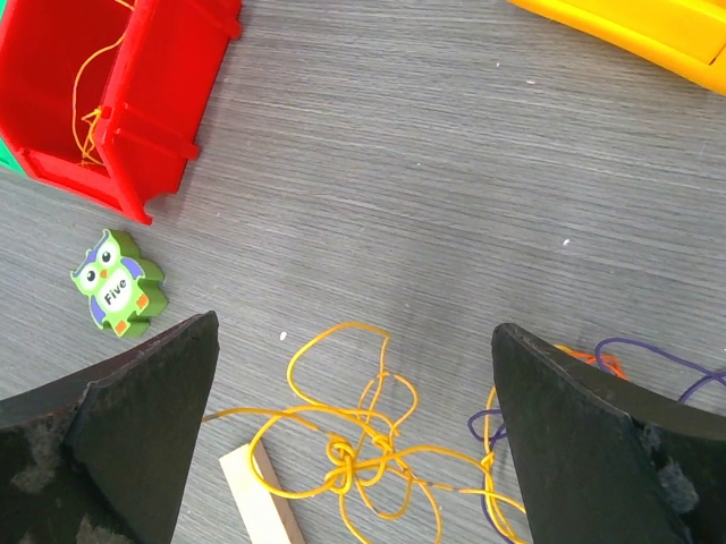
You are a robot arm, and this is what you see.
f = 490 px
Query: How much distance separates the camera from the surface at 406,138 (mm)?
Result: approximately 291 mm
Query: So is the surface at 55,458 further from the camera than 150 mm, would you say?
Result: no
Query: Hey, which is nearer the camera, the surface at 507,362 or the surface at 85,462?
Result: the surface at 85,462
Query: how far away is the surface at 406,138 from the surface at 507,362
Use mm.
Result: approximately 189 mm
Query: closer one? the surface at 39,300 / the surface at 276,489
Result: the surface at 276,489
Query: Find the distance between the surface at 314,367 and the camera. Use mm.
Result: approximately 299 mm
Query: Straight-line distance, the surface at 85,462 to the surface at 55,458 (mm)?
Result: approximately 9 mm
